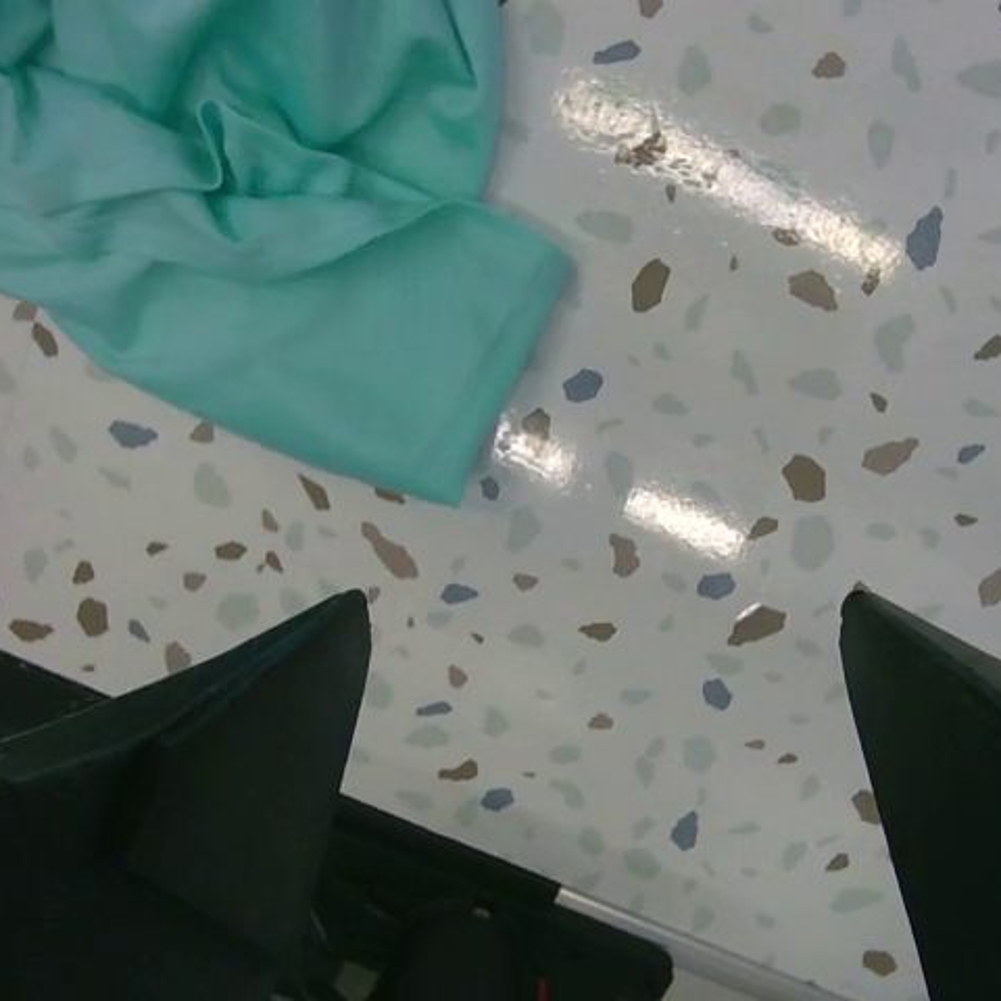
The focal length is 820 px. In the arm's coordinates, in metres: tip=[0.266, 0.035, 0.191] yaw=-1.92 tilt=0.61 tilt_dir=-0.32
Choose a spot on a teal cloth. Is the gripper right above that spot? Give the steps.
Teal cloth: pixel (230, 188)
Going straight down, the gripper lands at: (618, 437)
Offset right in the picture ≈ -0.136 m
Offset up in the picture ≈ 0.092 m
Picture right, in the arm's axes = (cos(yaw), sin(yaw)) = (cos(-1.92), sin(-1.92)) = (-0.342, -0.940)
Picture up, in the arm's axes = (-sin(yaw), cos(yaw)) = (0.940, -0.342)
Move = offset right × picture right + offset up × picture up = -0.136 × (-0.342, -0.940) + 0.092 × (0.940, -0.342) = (0.133, 0.096) m
Goal = tip + move = (0.266, 0.035) + (0.133, 0.096) = (0.399, 0.131) m
Length of the move = √(0.133² + 0.096²) = 0.164 m
Lined up (within 0.02 m)? 0.164 ≥ 0.02, so no
